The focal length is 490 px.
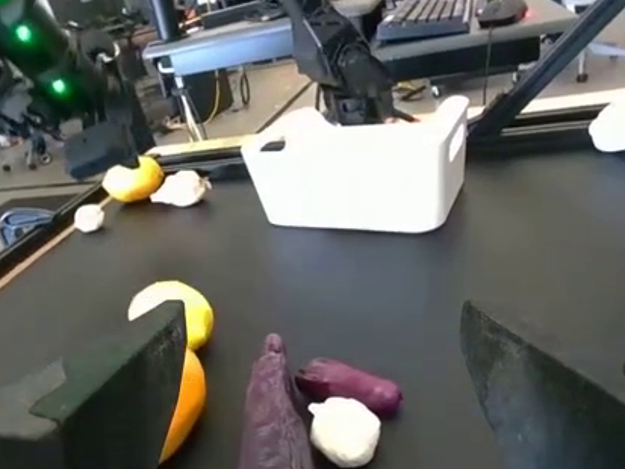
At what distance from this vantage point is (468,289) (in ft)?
1.17

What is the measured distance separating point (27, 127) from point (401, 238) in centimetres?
37.0

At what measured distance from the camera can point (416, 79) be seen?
879 mm

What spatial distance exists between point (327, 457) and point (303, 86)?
4.18 metres

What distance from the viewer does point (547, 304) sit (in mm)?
327

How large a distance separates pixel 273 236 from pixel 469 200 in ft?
0.62

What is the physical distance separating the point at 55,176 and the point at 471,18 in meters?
3.54

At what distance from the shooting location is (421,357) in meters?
0.31

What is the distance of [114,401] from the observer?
69 mm

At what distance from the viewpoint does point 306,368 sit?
27.9 centimetres

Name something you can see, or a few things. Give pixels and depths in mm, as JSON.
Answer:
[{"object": "long dark purple eggplant", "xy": [277, 442], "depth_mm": 225}, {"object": "white garlic bulb", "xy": [345, 433], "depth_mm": 239}, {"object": "tiny eggplant", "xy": [356, 386], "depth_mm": 268}]

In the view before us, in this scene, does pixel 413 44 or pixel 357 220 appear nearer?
pixel 357 220

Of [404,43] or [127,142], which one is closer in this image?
[127,142]

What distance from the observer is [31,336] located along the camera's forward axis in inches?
16.01

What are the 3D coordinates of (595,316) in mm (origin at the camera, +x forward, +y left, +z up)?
(310, -173, -51)

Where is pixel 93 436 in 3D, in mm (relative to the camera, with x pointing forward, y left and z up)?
(63, 29, -27)

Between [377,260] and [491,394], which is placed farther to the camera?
[377,260]

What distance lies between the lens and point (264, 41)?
2.950 feet
